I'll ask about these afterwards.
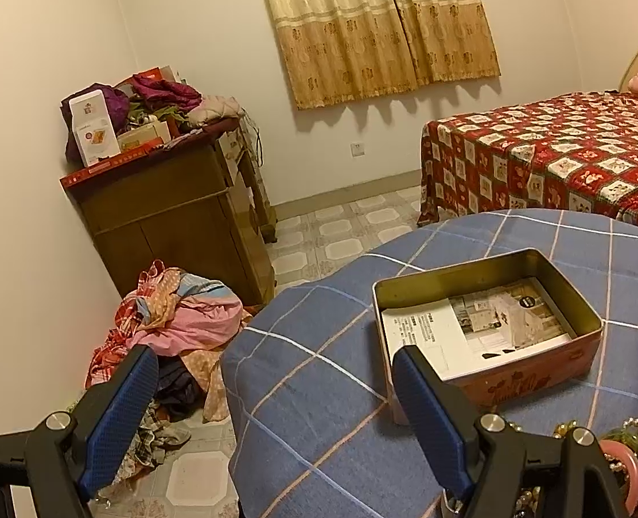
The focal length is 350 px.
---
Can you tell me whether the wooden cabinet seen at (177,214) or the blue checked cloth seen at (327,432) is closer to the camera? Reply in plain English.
It looks like the blue checked cloth is nearer.
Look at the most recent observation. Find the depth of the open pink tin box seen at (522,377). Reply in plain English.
Somewhere near 0.239 metres.
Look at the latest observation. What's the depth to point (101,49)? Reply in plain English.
Its depth is about 1.399 metres.
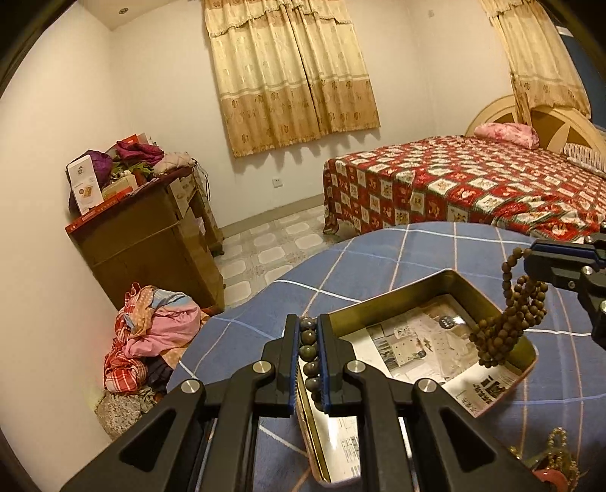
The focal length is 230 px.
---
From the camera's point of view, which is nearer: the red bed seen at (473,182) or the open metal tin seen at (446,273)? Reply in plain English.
It's the open metal tin.
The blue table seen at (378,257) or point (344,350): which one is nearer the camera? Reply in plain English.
It looks like point (344,350) is nearer.
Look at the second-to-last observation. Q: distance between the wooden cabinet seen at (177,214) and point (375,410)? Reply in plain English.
Close to 1.088 metres.
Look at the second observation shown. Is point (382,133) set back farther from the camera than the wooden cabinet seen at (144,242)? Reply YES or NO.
YES.
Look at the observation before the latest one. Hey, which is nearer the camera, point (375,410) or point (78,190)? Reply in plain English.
Point (375,410) is closer to the camera.
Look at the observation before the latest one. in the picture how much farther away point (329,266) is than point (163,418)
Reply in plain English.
By about 0.771 metres.
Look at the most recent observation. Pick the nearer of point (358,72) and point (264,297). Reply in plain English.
The nearer one is point (264,297).
